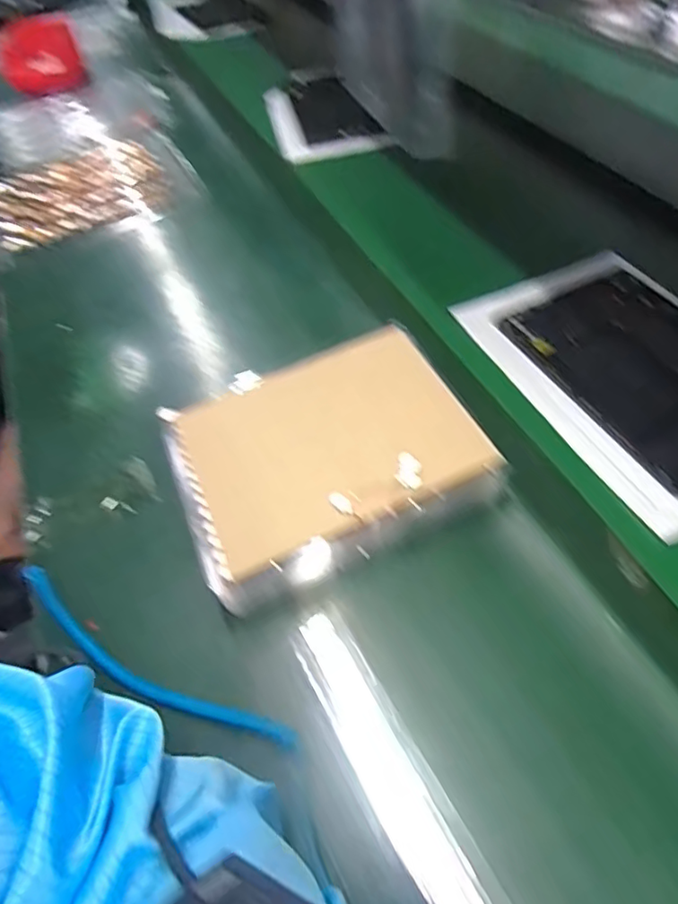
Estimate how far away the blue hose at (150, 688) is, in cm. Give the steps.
Endpoints: (24, 573), (295, 749)
Real size: about 20.9 cm
Size in pixels = sqrt((295 - 24)^2 + (749 - 573)^2) = 323 px
Focal length: about 560 px
Distance = focal length * real size / size in pixels = 560 * 20.9 / 323 = 36.2 cm
